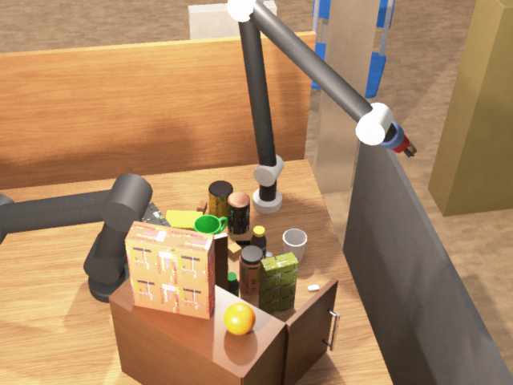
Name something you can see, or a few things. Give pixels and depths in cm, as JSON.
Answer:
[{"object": "can", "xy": [219, 198], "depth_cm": 206.9}, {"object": "jar", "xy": [250, 269], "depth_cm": 185.4}]

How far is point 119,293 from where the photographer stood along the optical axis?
1.559 metres

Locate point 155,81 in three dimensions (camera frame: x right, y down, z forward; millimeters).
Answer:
(-310, -342, 2148)

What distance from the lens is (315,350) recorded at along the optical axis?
5.640 feet

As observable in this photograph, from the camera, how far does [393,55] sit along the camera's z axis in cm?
466.2

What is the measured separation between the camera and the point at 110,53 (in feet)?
6.740

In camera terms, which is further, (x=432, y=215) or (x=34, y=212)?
(x=432, y=215)

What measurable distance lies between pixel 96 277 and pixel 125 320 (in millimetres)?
316

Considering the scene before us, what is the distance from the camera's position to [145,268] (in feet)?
4.729

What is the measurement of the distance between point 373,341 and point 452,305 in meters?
0.222

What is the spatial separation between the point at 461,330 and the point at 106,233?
3.020 ft

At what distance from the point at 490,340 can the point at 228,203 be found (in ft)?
2.653

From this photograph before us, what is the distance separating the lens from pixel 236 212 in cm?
203.3

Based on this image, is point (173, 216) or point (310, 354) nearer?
point (310, 354)

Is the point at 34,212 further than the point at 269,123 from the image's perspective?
No

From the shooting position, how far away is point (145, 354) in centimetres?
160.3

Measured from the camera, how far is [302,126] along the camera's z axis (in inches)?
93.53

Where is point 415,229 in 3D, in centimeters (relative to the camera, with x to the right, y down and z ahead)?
(44.9, 10.5, 196.8)
